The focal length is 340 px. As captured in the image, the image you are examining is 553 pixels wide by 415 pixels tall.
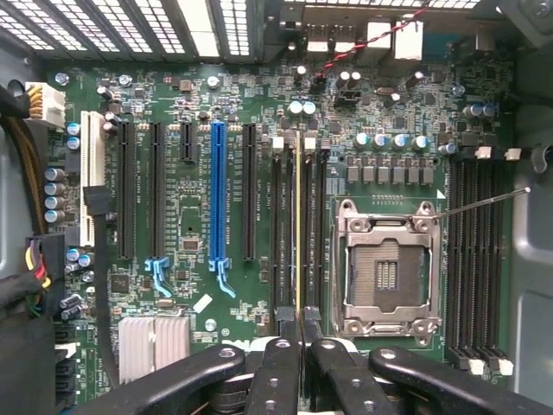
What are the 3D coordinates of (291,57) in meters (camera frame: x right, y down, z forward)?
(0.011, -0.105, 0.230)

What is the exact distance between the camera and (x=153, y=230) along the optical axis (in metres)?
0.22

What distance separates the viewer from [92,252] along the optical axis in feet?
0.74

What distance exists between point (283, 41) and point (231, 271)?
0.519ft

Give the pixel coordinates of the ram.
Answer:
[298, 234]

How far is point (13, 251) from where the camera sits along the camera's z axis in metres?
0.21

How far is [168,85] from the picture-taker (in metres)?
0.23

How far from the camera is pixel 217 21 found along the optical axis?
0.584 ft

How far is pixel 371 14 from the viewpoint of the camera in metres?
0.20

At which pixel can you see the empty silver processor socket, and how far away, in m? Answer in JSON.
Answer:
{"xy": [387, 267], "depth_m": 0.236}

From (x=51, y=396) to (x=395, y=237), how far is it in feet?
0.78

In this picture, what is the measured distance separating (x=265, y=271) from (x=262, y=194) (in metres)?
0.05

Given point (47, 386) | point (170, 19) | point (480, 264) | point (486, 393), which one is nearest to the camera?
point (486, 393)

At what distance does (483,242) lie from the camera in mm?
236

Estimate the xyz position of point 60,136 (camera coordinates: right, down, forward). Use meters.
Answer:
(-0.145, -0.051, 0.226)

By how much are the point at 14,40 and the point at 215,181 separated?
0.14 metres

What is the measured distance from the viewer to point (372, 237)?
9.10 inches

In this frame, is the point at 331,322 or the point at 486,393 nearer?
the point at 486,393

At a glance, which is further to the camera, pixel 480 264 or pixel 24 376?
pixel 480 264
